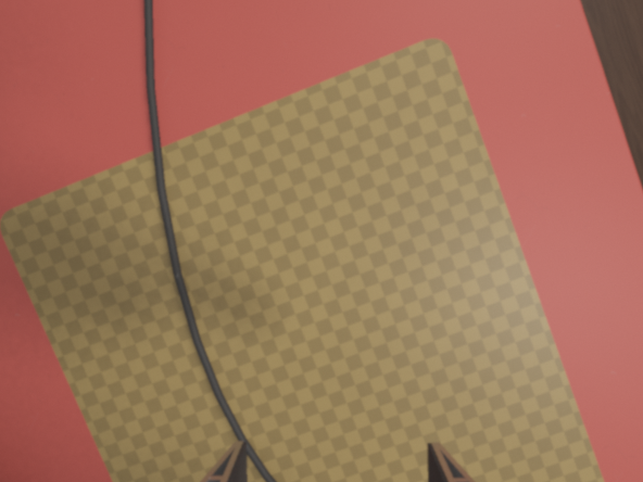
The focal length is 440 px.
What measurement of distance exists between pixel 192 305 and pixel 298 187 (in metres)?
0.100

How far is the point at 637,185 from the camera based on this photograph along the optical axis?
269 millimetres

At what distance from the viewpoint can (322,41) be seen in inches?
10.32

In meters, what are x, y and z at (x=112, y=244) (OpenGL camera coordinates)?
(-0.131, -0.002, -0.275)

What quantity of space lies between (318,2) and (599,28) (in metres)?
1.164

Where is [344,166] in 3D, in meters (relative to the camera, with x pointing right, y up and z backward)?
(0.014, 0.045, -0.269)

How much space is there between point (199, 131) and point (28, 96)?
0.350 ft

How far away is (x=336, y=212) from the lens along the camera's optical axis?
27.2cm

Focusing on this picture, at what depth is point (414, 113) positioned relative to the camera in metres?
0.265

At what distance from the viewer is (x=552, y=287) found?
10.85 inches

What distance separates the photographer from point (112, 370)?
284mm

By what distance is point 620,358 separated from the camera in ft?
0.918

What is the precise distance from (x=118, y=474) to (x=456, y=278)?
25.3 cm

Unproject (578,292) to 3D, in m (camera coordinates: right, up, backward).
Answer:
(0.158, -0.032, -0.276)

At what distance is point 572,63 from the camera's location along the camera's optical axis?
0.262 metres

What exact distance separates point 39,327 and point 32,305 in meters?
0.015

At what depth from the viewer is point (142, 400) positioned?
285 millimetres

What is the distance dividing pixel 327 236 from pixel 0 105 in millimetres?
216
